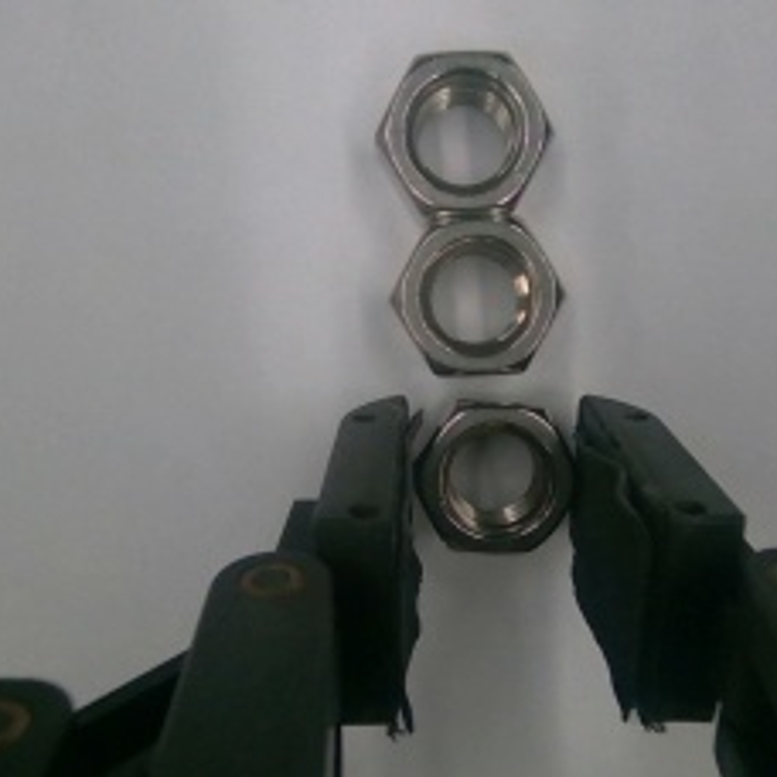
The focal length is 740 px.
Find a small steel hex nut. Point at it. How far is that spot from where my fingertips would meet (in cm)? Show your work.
Where the fingertips would meet: at (486, 451), depth ~ 11.2 cm
Small steel hex nut: at (458, 76), depth ~ 9.7 cm
Ahead = object depth - fingertip depth = 9.7 - 11.2 = -1.5 cm
Right of the fingertips ~ -0.5 cm
Down from the fingertips ~ -5.0 cm
Straight-line distance = sqrt(ahead**2 + right**2 + down**2) = sqrt((-1.5)**2 + (-0.5)**2 + (-5.0)**2) = 5.2 cm
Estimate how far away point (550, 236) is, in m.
0.109
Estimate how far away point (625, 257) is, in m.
0.109
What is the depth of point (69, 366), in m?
0.110
